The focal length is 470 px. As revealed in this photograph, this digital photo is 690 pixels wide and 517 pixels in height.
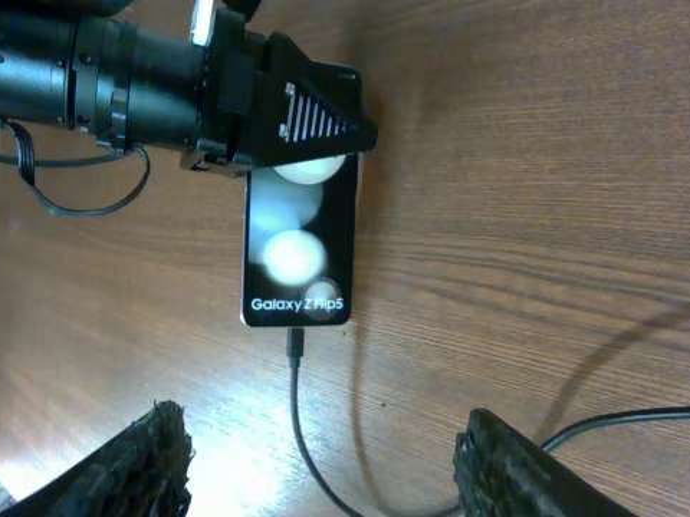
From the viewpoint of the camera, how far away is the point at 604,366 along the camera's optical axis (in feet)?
0.729

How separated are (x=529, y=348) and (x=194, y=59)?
214 millimetres

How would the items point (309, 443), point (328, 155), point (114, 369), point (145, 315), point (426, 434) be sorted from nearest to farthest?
point (328, 155) → point (426, 434) → point (309, 443) → point (145, 315) → point (114, 369)

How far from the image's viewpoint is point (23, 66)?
0.595 feet

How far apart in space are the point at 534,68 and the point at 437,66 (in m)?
0.056

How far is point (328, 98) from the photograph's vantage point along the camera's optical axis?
0.797 ft

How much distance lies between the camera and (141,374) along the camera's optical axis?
1.501ft

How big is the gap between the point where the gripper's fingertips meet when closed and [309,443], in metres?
0.250

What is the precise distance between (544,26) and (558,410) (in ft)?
0.642

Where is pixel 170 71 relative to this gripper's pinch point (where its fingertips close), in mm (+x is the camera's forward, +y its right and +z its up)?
(107, -73, 117)

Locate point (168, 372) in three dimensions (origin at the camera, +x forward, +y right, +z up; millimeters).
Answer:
(429, -164, -107)

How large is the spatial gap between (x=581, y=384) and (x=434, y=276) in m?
0.092

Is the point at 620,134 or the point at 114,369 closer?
the point at 620,134

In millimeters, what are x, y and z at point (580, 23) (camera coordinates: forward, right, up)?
(234, 116, 117)

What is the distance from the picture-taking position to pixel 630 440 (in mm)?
215

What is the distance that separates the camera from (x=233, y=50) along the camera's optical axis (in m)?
0.206

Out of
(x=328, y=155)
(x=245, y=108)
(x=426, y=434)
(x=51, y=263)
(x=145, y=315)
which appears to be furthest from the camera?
(x=51, y=263)

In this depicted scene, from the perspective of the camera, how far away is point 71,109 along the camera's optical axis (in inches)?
7.77

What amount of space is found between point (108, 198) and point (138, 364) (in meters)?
0.188

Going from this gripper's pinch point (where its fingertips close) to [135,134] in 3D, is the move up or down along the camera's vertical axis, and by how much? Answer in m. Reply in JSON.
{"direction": "up", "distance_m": 0.092}

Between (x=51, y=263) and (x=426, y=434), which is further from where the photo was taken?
(x=51, y=263)

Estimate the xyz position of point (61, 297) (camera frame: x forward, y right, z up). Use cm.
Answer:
(57.3, -35.9, -5.0)

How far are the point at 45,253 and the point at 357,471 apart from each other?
1.748 ft

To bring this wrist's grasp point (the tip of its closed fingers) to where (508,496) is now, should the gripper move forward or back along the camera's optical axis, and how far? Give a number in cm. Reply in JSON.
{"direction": "back", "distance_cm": 2.0}

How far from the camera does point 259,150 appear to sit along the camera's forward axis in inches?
8.81

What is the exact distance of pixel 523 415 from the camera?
0.795 ft

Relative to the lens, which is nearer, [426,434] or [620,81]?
[620,81]
